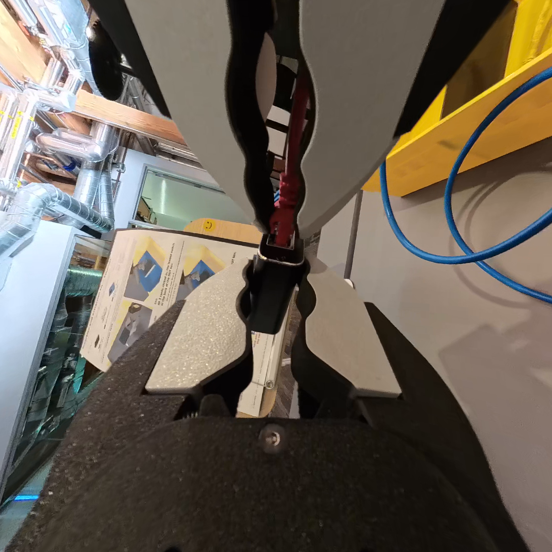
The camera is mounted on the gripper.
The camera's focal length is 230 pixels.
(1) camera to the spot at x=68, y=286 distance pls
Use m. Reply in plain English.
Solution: The camera is separated from the spot at x=68, y=286 by 3.20 m.
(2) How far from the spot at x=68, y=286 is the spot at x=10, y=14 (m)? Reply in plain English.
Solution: The direct distance between the spot at x=10, y=14 and the spot at x=68, y=286 works out to 2.73 m.
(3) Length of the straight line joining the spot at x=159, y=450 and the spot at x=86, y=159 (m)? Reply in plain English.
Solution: A string stretched from the spot at x=159, y=450 to the spot at x=86, y=159 would measure 3.66 m.
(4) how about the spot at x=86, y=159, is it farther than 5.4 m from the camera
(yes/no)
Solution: No.
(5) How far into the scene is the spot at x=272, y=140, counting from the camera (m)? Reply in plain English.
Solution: From the lens, the spot at x=272, y=140 is about 4.78 m away.
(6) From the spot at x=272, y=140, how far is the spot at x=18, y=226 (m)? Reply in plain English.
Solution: The vector from the spot at x=272, y=140 to the spot at x=18, y=226 has a length of 4.23 m.
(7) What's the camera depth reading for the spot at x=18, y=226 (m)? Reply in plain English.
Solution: The estimated depth of the spot at x=18, y=226 from the camera is 2.04 m.
